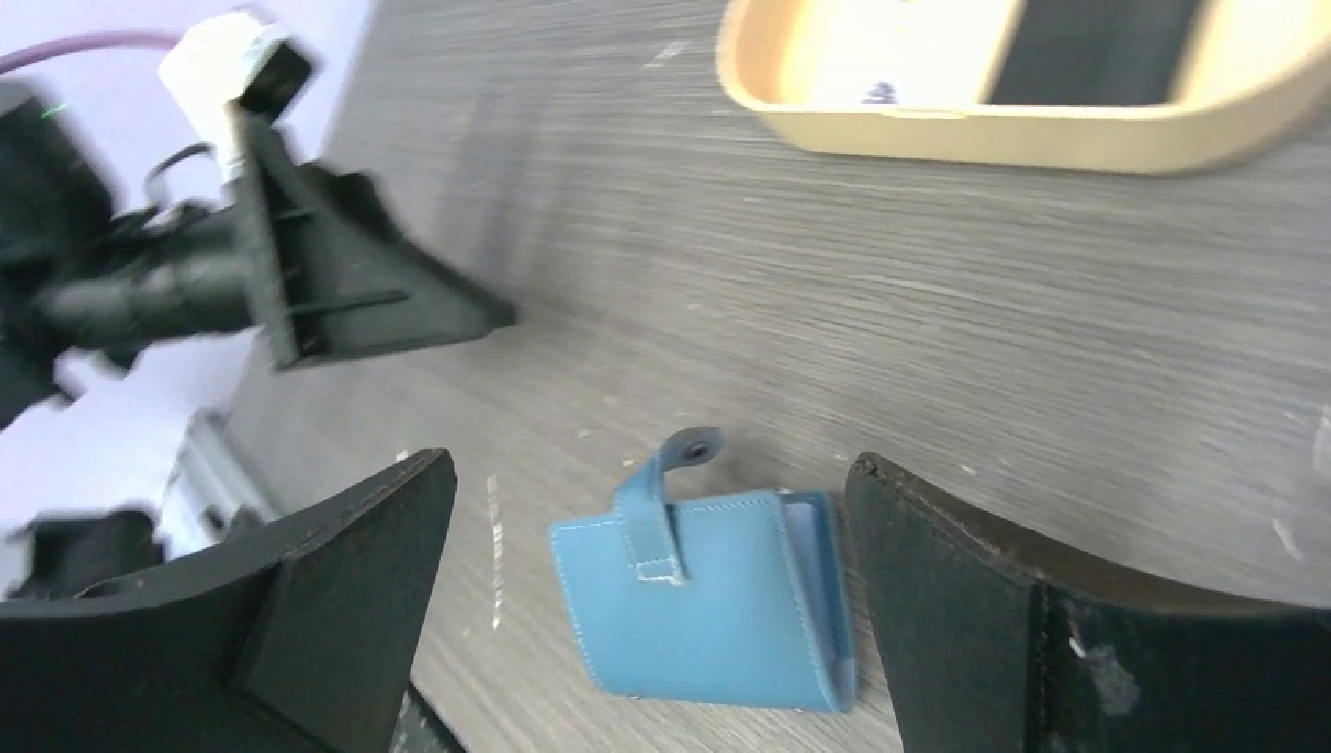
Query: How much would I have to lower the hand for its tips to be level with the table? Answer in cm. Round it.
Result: I'd estimate 12 cm.
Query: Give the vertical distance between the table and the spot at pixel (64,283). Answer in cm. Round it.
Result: Its height is 19 cm.
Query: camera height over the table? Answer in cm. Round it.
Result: It's 23 cm up.
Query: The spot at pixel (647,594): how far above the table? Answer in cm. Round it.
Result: It's 3 cm up.
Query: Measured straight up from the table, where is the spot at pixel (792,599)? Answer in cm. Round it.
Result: It's 3 cm up.
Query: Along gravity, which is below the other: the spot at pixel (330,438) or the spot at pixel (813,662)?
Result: The spot at pixel (330,438) is lower.
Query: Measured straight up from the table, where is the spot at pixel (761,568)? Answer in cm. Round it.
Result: It's 3 cm up.
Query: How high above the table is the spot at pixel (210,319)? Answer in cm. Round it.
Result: It's 14 cm up.
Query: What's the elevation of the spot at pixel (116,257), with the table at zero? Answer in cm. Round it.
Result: Its height is 17 cm.
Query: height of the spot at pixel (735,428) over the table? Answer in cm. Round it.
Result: Its height is 0 cm.
